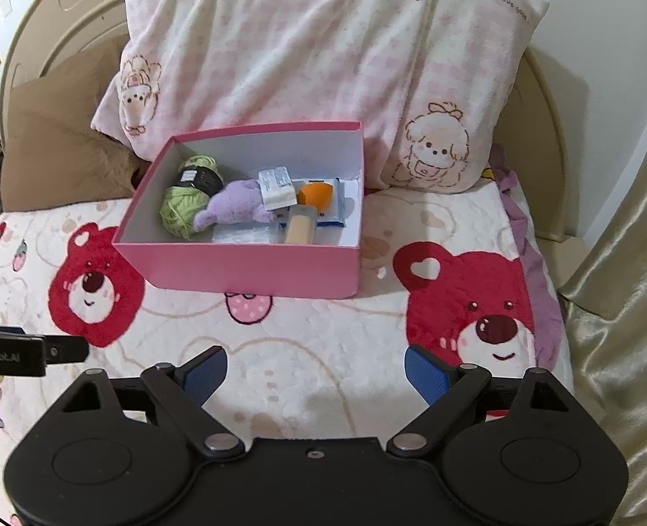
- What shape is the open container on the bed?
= It is rectangular.
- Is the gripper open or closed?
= The gripper is open.
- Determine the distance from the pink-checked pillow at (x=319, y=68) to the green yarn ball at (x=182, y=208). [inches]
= 10.2
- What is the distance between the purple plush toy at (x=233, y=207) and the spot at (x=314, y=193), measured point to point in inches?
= 4.0
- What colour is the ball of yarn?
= Light green
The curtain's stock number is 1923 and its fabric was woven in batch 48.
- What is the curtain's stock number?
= 1923
